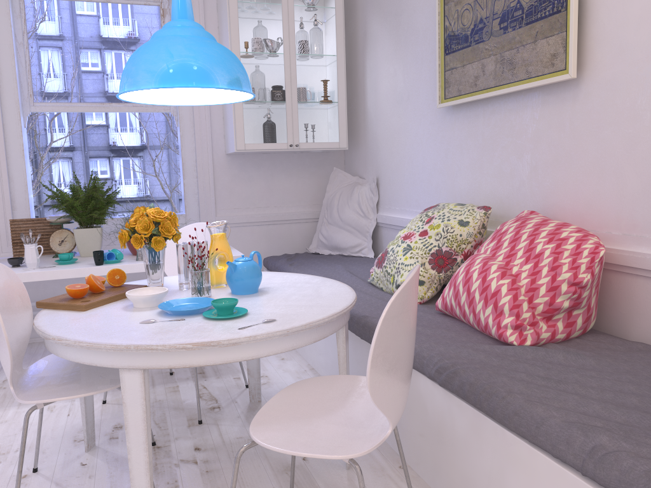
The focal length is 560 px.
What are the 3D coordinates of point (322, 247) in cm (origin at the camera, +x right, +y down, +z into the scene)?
(-3, 3, 418)

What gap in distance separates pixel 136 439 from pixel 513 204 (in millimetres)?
1838

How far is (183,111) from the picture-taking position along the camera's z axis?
4077 millimetres

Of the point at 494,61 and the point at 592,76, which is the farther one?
the point at 494,61

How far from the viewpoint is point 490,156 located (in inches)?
106

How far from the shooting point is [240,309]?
1.88 m

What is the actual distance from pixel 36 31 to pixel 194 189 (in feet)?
4.83

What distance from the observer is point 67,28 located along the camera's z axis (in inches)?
152

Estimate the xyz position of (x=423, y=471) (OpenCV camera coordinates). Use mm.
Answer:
(343, 794, 1969)

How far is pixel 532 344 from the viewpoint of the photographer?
1836 millimetres

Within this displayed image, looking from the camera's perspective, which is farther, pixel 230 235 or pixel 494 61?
pixel 230 235

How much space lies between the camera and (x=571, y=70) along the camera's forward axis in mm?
2084

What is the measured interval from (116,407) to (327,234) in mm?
1948

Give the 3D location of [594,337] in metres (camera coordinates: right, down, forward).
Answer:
(0.93, 0.32, 1.95)

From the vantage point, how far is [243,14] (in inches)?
147

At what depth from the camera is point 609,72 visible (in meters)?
2.00

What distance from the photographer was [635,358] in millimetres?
1736

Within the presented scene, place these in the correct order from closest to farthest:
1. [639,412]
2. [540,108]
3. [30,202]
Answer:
[639,412] < [540,108] < [30,202]

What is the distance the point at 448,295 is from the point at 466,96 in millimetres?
1076

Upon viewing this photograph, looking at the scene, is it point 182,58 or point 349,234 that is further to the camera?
point 349,234

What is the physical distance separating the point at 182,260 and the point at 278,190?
2149 millimetres

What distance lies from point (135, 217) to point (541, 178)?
167 centimetres

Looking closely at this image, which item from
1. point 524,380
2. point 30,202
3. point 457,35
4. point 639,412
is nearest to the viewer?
point 639,412
